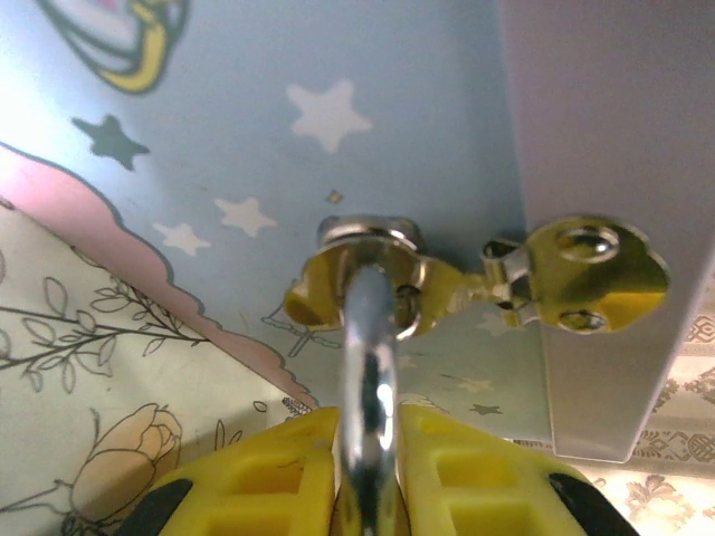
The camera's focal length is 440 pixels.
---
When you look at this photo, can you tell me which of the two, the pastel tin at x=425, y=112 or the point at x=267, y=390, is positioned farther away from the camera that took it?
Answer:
My answer is the point at x=267, y=390.
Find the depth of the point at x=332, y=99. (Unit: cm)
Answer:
About 3.6 cm from the camera.
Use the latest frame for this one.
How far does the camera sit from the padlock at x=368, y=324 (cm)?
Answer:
Maybe 4.9 cm.
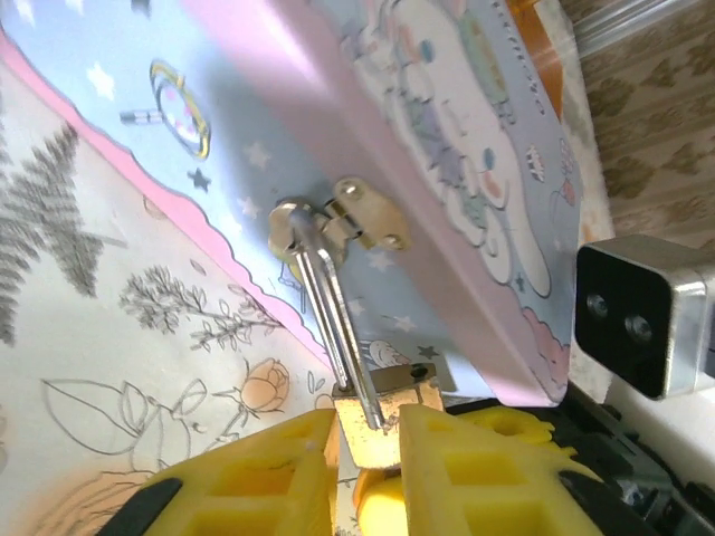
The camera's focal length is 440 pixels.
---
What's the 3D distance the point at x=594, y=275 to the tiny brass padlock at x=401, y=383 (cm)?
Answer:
That's roughly 8.0 cm.
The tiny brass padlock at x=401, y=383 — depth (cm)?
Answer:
It's 11.4 cm away.
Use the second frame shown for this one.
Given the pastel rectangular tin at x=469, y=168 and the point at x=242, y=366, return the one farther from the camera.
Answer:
The point at x=242, y=366.
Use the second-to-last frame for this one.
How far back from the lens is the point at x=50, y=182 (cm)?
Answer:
Roughly 4.9 cm from the viewpoint.
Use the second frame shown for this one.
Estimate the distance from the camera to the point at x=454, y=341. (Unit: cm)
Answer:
It's about 11.8 cm away.
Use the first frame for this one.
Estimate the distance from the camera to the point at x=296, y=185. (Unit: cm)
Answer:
Roughly 4.5 cm.
